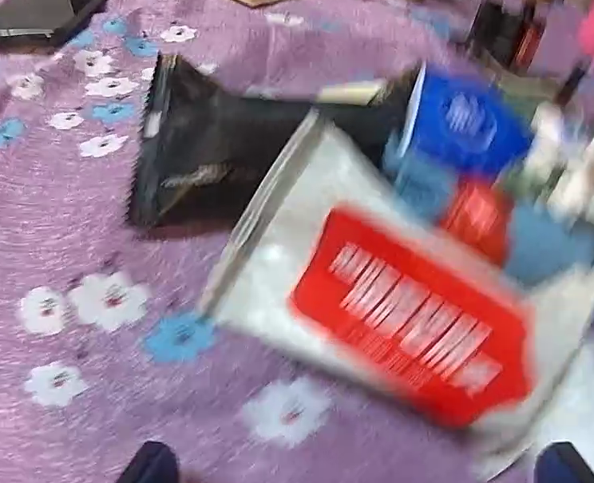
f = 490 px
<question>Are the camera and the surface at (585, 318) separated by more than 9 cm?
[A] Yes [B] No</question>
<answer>A</answer>
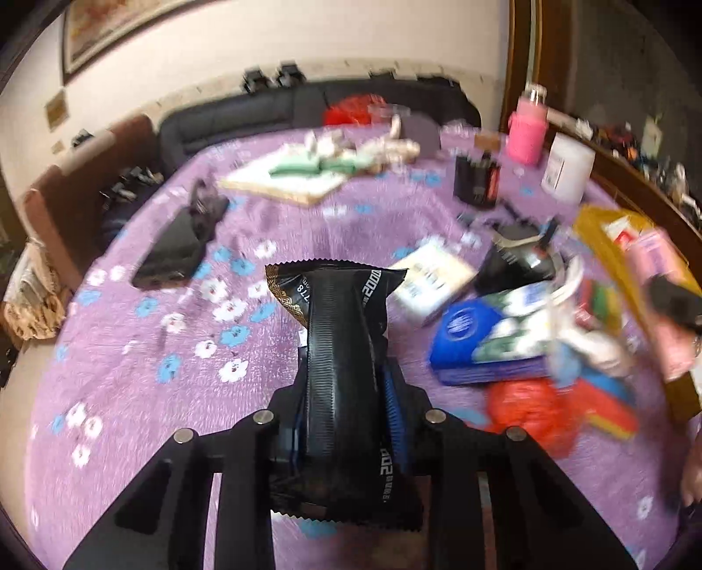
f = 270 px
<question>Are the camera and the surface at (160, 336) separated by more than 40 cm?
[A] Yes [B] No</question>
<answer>B</answer>
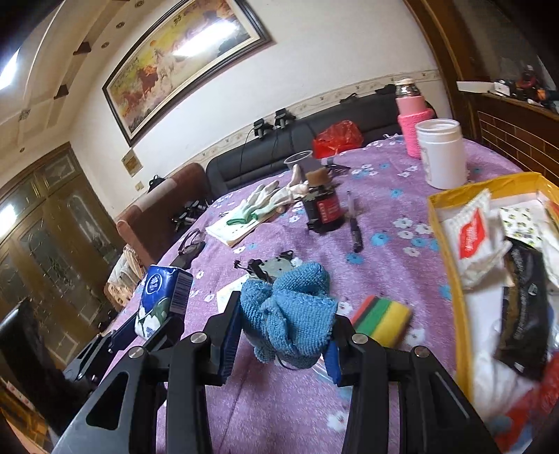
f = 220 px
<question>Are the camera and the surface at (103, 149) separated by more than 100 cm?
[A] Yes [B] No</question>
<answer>A</answer>
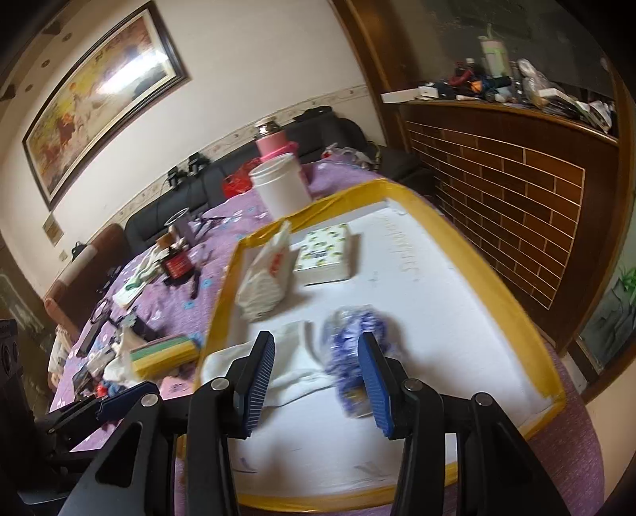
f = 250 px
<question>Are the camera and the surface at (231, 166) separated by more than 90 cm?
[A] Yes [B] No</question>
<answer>A</answer>
